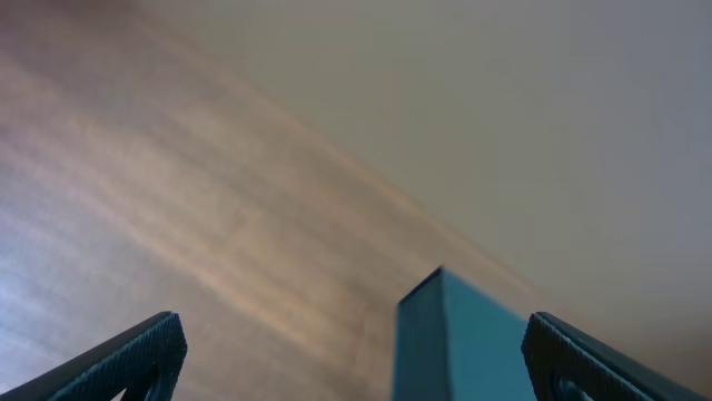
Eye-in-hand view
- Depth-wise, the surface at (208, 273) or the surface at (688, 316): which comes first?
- the surface at (208, 273)
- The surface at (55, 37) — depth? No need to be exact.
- about 41 cm
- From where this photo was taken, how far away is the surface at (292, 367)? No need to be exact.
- about 30 cm
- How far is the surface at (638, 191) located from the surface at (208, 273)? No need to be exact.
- about 65 cm
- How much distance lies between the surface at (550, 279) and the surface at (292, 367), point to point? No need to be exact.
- about 58 cm
